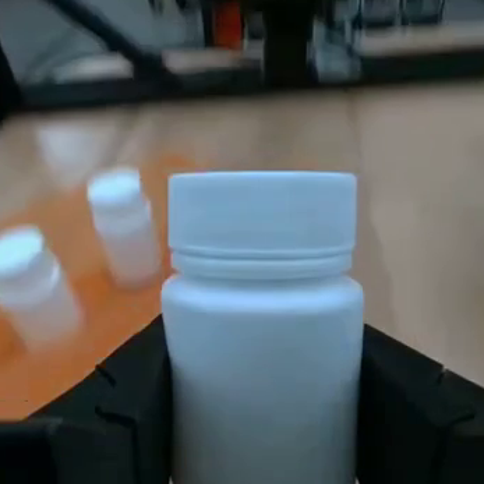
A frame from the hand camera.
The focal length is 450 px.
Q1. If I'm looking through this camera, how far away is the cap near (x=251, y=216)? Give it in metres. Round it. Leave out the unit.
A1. 0.07

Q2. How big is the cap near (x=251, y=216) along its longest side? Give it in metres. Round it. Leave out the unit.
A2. 0.03

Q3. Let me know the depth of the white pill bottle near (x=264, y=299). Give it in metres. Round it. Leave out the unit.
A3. 0.07

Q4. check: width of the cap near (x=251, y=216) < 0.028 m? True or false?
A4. True.

